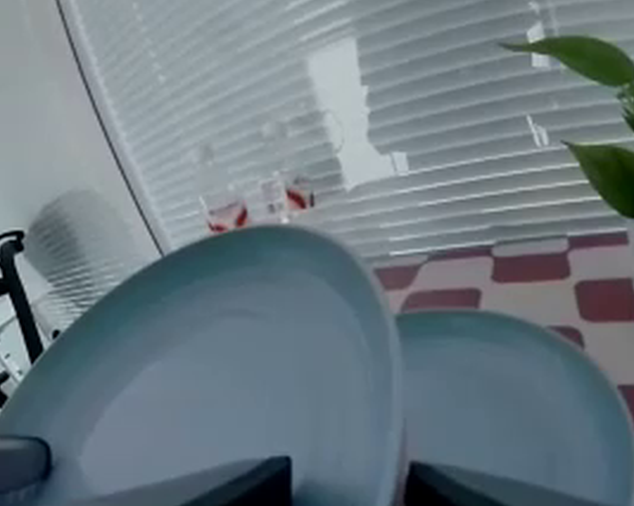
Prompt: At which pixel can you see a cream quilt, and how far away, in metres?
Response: not visible

Prompt: Camera-wise, the spot at [255, 352] or the spot at [281, 67], which is closer?
Response: the spot at [255, 352]

Prompt: Find the depth of the held plate at [217, 402]. In metres, please.
Response: 0.141 m

Prompt: Is the spot at [262, 407] less than 0.2 m from the camera? Yes or no?
Response: yes

